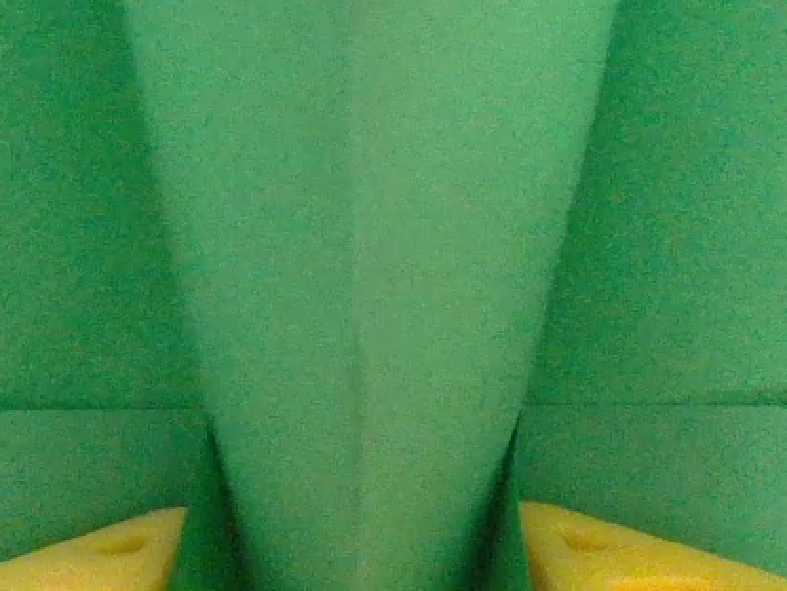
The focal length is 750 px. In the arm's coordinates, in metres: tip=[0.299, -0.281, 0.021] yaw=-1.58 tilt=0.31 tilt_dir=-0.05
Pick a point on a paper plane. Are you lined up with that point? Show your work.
Paper plane: at (367, 189)
Spot straight below the gripper: (348, 545)
Error right in the picture ~ 0.002 m
Error up in the picture ~ 0.045 m
Picture right, in the arm's axes = (cos(yaw), sin(yaw)) = (cos(-1.58), sin(-1.58)) = (-0.009, -1.000)
Picture up, in the arm's axes = (-sin(yaw), cos(yaw)) = (1.000, -0.009)
Move = error right * picture right + error up * picture up = 0.002 * (-0.009, -1.000) + 0.045 * (1.000, -0.009) = (0.045, -0.002) m
Target = tip + move = (0.299, -0.281) + (0.045, -0.002) = (0.344, -0.283) m
Length of the move = sqrt(0.045**2 + (-0.002)**2) = 0.045 m
Lined up (within 0.02 m)? 0.045 >= 0.02, so no
